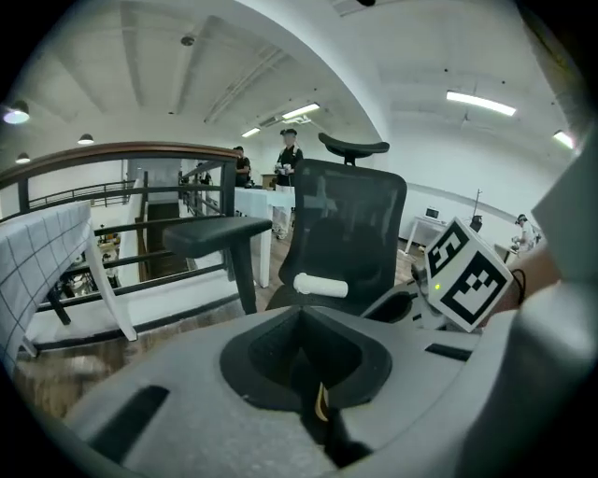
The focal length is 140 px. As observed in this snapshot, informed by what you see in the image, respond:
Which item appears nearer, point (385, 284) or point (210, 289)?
point (385, 284)

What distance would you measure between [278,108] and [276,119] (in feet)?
1.481

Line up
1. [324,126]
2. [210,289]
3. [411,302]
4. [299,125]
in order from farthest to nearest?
1. [299,125]
2. [324,126]
3. [210,289]
4. [411,302]

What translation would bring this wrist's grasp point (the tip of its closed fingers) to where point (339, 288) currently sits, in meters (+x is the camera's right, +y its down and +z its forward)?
(0.156, 0.151, 0.412)

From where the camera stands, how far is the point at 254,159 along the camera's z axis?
5541 millimetres

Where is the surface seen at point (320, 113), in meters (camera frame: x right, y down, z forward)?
(0.564, -3.129, 2.880)

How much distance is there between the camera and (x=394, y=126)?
2.350 m

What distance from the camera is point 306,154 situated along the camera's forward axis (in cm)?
408.0

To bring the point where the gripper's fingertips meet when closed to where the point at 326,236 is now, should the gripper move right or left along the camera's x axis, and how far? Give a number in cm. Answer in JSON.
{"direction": "right", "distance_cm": 10.7}

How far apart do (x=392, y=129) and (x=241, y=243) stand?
157.94 inches

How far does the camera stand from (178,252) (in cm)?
12.4

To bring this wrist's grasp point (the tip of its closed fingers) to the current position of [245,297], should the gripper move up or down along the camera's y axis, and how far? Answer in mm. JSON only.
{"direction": "down", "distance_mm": 98}

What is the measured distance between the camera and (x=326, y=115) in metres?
2.902

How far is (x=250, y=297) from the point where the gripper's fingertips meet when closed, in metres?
0.275

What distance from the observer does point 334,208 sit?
0.563 metres

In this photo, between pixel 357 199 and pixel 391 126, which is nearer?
pixel 357 199

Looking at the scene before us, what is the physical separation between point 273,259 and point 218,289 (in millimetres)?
780

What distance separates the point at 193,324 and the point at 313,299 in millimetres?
780

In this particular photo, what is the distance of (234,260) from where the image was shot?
0.266 meters

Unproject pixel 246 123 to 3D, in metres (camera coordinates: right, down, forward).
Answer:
(-1.874, -4.095, 4.130)

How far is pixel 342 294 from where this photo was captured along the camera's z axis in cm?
51.6

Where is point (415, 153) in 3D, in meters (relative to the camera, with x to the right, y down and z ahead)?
(2.591, -1.827, 2.293)

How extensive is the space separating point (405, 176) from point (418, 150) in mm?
676

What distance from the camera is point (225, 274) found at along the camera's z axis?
105.9 centimetres

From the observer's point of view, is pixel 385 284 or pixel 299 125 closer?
pixel 385 284

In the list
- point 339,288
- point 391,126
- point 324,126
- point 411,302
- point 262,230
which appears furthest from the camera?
point 324,126

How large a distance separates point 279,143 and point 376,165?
351.5 centimetres
